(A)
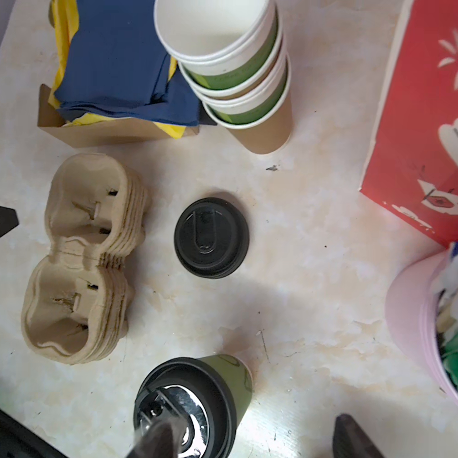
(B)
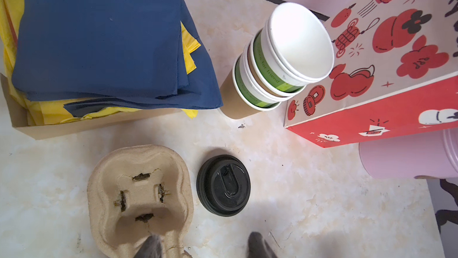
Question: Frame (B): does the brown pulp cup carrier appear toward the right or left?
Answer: left

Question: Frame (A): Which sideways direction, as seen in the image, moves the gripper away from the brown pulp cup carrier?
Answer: right

